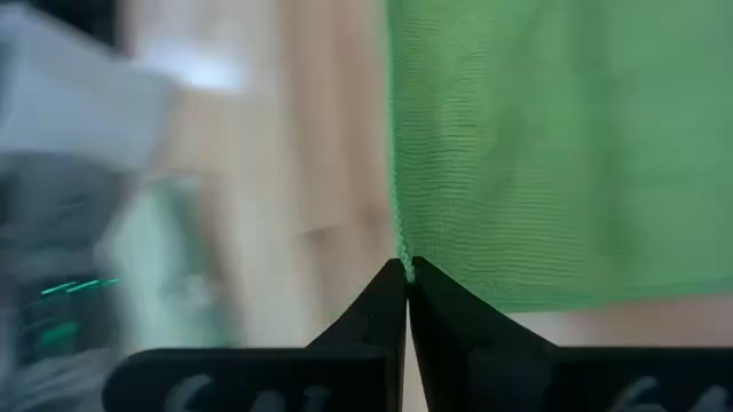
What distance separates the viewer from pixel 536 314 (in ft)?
0.565

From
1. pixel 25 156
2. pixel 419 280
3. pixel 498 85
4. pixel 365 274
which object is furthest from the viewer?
pixel 25 156

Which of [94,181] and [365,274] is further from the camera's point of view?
[94,181]

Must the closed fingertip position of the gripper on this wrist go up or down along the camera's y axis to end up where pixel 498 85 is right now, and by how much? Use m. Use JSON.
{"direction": "up", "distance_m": 0.081}

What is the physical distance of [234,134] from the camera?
1.102 feet

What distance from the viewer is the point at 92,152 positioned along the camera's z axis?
39.7cm

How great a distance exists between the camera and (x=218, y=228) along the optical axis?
0.339 m

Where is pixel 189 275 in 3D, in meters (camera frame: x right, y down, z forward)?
(-0.161, 0.058, 0.329)

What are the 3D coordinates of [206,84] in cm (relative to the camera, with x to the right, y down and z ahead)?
(-16.5, -12.7, 37.2)

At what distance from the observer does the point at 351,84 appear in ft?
0.841

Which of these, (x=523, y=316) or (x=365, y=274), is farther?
(x=365, y=274)

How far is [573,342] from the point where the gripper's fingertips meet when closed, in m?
0.105

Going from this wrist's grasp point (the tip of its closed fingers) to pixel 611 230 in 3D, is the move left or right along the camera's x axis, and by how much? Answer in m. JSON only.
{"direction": "right", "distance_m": 0.094}

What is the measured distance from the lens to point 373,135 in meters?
0.241

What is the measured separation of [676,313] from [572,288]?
0.121ft

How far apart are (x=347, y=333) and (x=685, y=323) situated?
15.2cm

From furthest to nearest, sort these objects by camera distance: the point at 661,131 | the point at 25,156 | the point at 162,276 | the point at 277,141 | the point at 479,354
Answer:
the point at 25,156
the point at 162,276
the point at 277,141
the point at 661,131
the point at 479,354

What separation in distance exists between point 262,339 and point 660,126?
0.922ft

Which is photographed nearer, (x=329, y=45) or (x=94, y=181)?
(x=329, y=45)

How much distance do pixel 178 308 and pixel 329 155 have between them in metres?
0.192

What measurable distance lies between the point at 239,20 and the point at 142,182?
0.230 m

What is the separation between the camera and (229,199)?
332 millimetres

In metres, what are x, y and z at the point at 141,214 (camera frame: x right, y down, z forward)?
(-0.229, 0.005, 0.368)

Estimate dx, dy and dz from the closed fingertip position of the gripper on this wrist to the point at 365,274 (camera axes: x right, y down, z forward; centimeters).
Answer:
(-1.3, 2.2, 12.7)

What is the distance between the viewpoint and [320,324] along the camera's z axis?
25.6 centimetres

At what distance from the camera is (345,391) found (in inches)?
1.41

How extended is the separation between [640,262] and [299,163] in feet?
0.716
